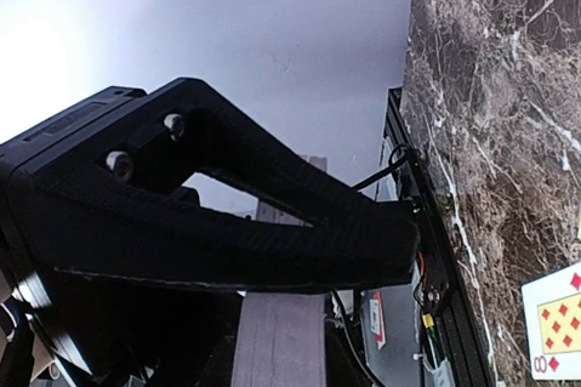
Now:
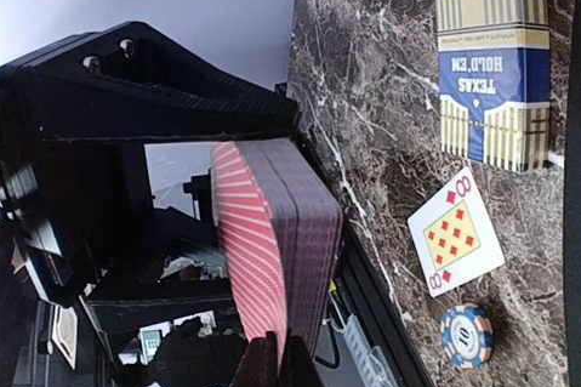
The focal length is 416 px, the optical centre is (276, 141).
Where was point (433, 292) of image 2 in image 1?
[535, 375]
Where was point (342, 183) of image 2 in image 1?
[454, 219]
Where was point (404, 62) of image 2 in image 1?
[540, 104]
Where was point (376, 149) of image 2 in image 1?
[497, 196]
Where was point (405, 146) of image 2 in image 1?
[531, 203]
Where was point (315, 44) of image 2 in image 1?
[435, 55]
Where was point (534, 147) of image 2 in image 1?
out of view
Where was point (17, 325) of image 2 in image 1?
on the gripper
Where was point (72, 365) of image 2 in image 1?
hidden
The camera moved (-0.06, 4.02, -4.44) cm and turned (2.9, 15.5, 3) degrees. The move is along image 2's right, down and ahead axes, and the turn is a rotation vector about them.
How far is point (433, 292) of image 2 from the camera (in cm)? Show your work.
Match in image 1: (535, 375)
Lens distortion: too large to triangulate
Depth ≈ 26.9 cm
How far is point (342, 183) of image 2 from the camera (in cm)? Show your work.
Match in image 1: (454, 219)
Lens distortion: too large to triangulate
Depth ≈ 42.2 cm
